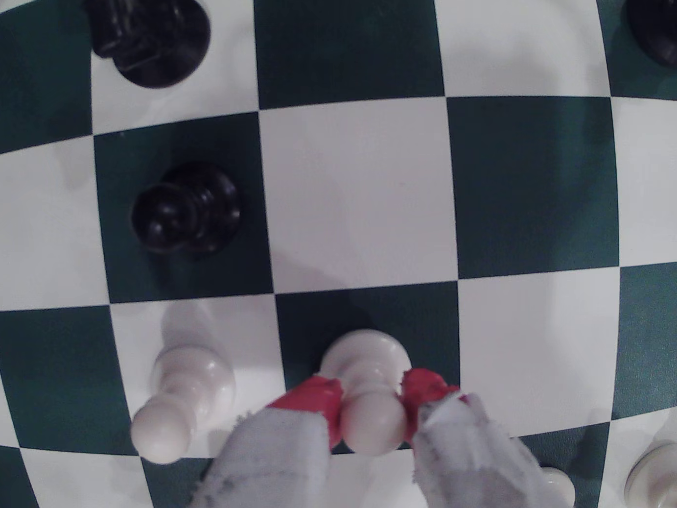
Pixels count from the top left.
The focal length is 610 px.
Query: I'm trying to tell which is farther from the camera, pixel (x=172, y=194) or pixel (x=307, y=43). Tell me briefly.
Result: Pixel (x=307, y=43) is the more distant one.
Query: Pixel (x=549, y=388) is how far from the camera? Tell me briefly.
Result: Roughly 12.3cm.
Query: depth from camera for pixel (x=259, y=378)
Tell me briefly.
Result: Looks like 12.4cm.
Query: In this image, is pixel (x=669, y=394) over 17cm away from the camera?
Result: no
